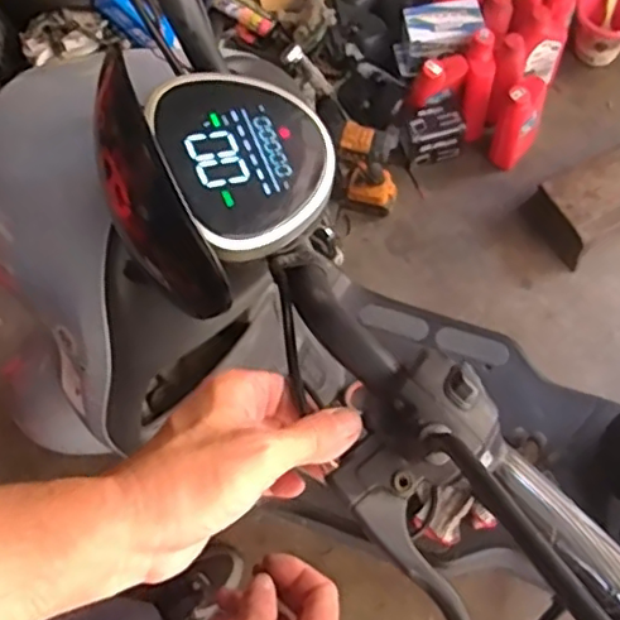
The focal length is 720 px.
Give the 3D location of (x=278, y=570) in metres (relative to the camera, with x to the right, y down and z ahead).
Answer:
(-0.021, 0.174, 0.496)

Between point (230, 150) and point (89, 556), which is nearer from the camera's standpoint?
point (89, 556)

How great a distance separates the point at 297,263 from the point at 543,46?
1.319 meters

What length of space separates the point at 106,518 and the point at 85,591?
4.0cm

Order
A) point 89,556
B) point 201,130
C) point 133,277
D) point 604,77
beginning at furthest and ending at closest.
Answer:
point 604,77 > point 133,277 > point 201,130 > point 89,556

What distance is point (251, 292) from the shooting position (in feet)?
1.809

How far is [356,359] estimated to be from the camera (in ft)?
1.307

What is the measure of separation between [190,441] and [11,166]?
0.477m

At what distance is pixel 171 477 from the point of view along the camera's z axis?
32.3 centimetres

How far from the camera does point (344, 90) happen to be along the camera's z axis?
163.6cm

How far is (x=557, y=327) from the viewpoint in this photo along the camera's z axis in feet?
4.947

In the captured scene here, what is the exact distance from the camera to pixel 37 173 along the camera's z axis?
2.321 ft

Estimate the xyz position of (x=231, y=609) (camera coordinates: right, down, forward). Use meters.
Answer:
(-0.051, 0.195, 0.486)

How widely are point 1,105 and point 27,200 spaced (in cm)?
10.5

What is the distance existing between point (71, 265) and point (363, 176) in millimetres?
954

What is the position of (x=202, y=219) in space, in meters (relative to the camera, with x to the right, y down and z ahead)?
(-0.062, -0.053, 0.421)

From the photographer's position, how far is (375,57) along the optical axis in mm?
1654

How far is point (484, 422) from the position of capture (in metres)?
0.374

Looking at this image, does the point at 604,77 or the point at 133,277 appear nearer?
the point at 133,277

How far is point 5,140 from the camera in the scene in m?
0.682

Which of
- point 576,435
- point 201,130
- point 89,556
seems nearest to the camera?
point 89,556

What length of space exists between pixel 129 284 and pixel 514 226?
1.199 metres
